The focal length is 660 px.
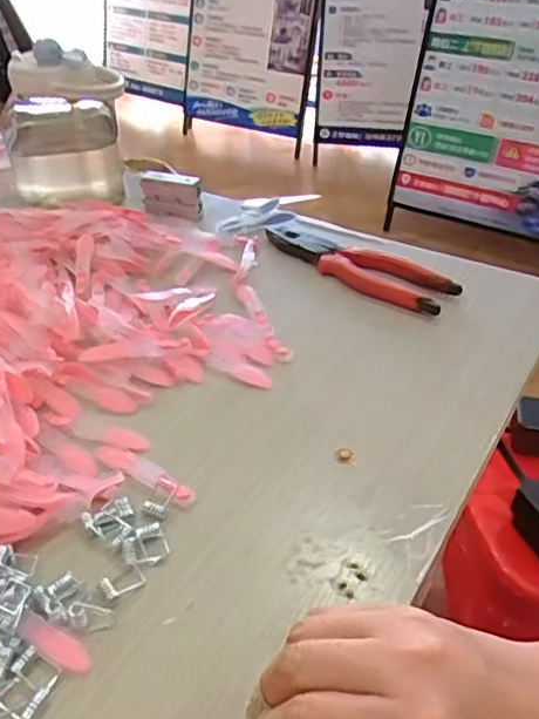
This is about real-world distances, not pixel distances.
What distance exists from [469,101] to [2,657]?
68.56 inches

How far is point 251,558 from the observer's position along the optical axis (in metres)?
0.35

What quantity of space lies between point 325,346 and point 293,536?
0.16 meters

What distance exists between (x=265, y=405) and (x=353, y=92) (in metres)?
2.02

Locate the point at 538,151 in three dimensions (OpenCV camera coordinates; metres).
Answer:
(0.698, -0.539, 1.710)

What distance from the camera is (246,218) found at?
1.979 feet

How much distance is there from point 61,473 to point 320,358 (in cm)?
18.9

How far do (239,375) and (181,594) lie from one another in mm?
161

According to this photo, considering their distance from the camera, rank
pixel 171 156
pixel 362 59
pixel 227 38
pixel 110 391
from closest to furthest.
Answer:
pixel 110 391 < pixel 362 59 < pixel 227 38 < pixel 171 156

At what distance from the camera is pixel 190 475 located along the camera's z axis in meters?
0.39

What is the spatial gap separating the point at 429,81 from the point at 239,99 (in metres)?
0.91

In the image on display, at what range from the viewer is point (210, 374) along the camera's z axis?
458 mm

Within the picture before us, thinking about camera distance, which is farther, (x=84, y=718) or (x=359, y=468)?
(x=359, y=468)

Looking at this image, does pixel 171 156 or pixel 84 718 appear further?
pixel 171 156

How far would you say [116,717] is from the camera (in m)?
0.29

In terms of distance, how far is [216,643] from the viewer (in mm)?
319

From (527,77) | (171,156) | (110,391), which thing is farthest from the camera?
(171,156)

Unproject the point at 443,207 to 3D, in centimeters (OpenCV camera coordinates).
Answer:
(48.6, -42.6, 183.7)

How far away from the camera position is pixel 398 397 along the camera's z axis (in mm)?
440

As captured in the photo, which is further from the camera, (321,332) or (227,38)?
(227,38)

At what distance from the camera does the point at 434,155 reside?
1.79m

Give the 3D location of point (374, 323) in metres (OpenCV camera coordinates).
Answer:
(0.078, -0.027, 0.494)

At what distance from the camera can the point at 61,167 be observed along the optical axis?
0.63m
